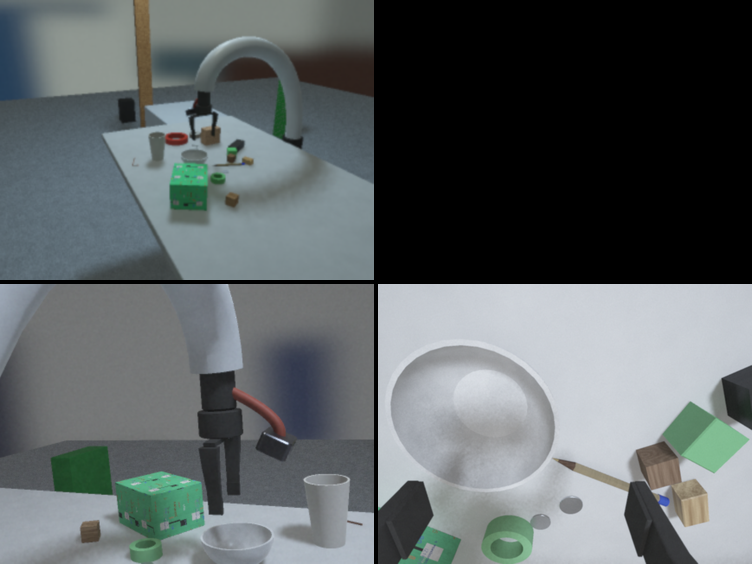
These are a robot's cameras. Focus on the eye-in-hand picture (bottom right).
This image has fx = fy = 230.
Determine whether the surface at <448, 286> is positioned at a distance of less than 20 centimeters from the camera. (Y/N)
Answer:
Y.
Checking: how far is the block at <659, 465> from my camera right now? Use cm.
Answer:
18 centimeters.
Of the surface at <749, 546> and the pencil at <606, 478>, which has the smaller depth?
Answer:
The pencil at <606, 478>.
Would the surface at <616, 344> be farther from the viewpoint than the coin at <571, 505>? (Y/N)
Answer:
N.
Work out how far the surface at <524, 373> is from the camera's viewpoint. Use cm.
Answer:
15 centimeters.
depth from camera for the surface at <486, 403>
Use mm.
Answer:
174 millimeters.
